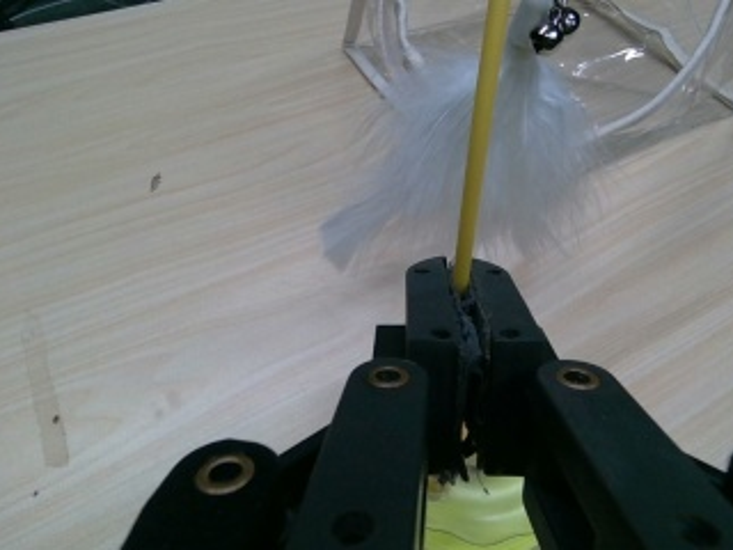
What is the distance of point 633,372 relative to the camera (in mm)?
249

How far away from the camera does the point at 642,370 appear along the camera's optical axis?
249 millimetres

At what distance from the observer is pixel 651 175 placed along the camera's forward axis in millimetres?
328

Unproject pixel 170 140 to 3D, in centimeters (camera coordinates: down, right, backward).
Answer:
(-9.1, -13.2, -35.0)

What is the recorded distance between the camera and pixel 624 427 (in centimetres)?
5.9

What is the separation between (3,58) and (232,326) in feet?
1.02

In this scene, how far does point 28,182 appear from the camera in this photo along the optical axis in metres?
0.33

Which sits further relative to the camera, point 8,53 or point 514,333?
point 8,53

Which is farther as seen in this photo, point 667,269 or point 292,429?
point 667,269

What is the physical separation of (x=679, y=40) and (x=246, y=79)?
380 mm

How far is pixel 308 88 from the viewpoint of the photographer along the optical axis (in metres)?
0.38

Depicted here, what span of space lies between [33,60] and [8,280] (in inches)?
8.30

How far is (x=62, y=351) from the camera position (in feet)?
0.86

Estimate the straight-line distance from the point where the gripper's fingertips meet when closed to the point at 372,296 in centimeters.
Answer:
16.6

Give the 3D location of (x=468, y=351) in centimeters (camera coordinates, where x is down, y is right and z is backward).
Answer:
(1.4, 1.9, -9.1)

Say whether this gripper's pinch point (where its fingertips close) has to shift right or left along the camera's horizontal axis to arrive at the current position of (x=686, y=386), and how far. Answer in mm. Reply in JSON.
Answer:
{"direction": "right", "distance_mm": 147}

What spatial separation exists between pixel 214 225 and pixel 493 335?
0.26 meters

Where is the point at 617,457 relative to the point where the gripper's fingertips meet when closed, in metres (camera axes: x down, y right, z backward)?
(0.013, 0.009, 0.058)

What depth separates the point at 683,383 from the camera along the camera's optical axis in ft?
0.80

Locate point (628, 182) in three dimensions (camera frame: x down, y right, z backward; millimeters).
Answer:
(-63, 179, -324)

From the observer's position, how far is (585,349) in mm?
256

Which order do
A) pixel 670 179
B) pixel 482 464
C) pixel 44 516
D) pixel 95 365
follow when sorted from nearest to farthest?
1. pixel 482 464
2. pixel 44 516
3. pixel 95 365
4. pixel 670 179

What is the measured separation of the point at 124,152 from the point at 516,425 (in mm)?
338

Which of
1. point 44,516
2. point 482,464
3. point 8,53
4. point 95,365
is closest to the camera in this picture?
point 482,464

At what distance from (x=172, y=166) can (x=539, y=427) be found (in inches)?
12.60

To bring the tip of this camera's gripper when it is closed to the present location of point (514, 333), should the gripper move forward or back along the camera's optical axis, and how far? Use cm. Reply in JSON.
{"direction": "back", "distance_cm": 2.8}

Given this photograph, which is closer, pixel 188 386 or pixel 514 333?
pixel 514 333
